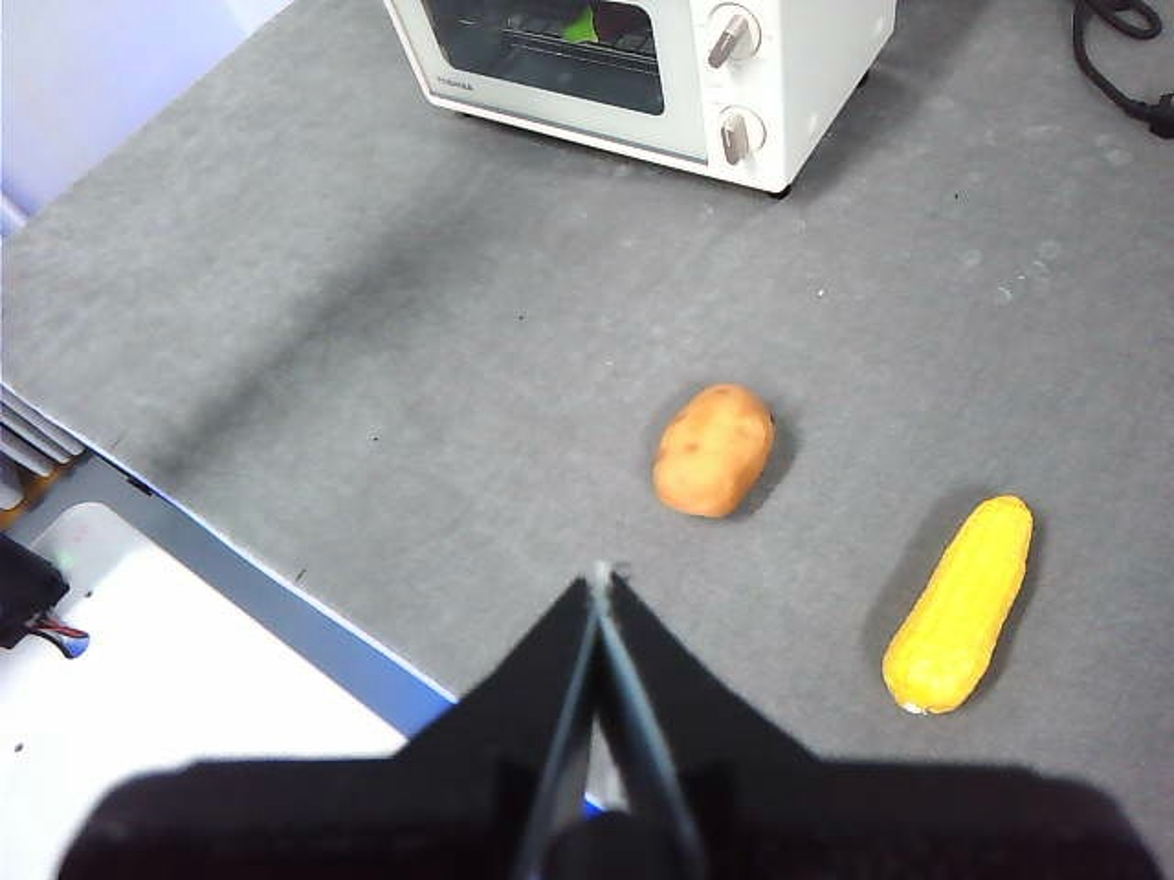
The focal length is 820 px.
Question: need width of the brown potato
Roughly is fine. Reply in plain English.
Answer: Roughly 64 millimeters.

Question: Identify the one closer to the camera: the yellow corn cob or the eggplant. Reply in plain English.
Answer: Closer: the yellow corn cob

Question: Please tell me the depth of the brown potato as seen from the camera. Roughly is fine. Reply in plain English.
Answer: The depth is 480 millimeters.

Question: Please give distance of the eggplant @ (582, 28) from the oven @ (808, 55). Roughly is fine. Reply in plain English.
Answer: Roughly 162 millimeters in a straight line.

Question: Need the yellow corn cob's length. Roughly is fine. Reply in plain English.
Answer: Best guess, 130 millimeters.

